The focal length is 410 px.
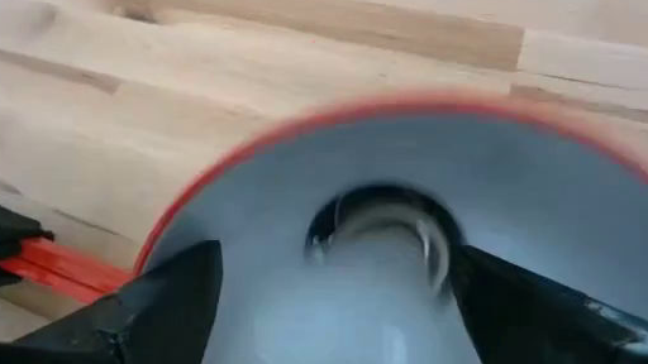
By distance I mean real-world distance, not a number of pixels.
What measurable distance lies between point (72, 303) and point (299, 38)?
202 mm

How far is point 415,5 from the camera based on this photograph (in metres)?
0.251

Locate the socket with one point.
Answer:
[376, 221]

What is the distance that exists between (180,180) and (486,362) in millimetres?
192

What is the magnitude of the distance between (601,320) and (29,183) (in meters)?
0.295

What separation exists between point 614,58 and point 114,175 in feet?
0.950

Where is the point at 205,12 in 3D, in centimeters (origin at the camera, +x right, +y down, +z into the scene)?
(-8.0, -11.4, 27.4)

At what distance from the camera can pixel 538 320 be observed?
0.075 meters

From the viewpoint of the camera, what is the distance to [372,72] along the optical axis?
242 mm

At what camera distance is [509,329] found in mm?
83

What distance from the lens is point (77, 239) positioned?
0.762ft

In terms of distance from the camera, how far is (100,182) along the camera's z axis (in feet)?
0.795

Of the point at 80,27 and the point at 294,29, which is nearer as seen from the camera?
the point at 294,29

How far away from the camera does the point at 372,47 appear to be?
0.810 ft

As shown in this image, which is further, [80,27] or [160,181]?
[80,27]

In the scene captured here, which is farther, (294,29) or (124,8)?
(124,8)

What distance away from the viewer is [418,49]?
0.800 feet

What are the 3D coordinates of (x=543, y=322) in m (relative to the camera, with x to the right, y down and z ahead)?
(0.039, 0.025, 0.073)
